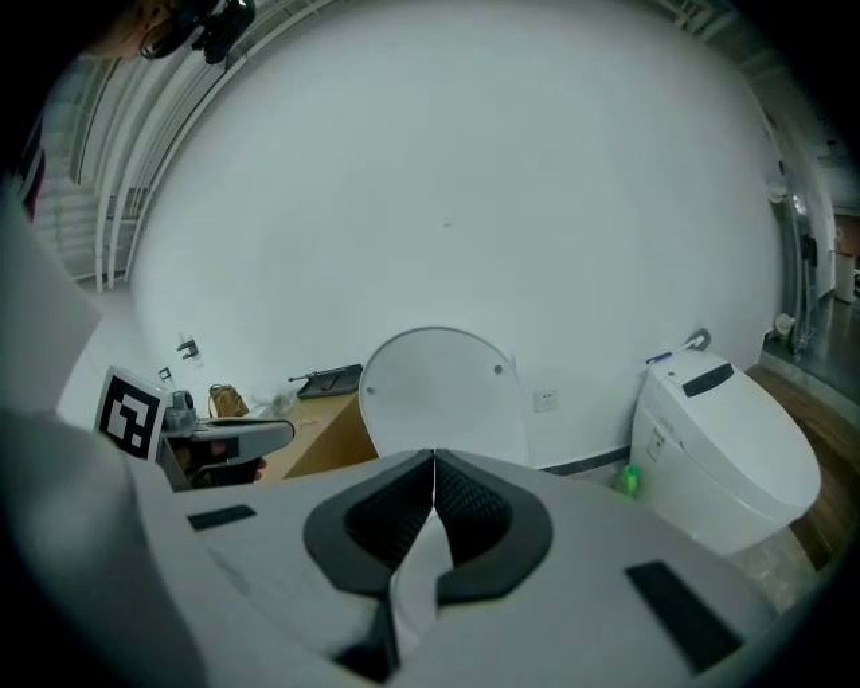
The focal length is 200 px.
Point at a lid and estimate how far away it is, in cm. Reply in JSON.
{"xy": [437, 387], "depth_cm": 41.1}
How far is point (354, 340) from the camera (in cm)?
66.5
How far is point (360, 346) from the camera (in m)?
0.67
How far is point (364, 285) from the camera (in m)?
0.60
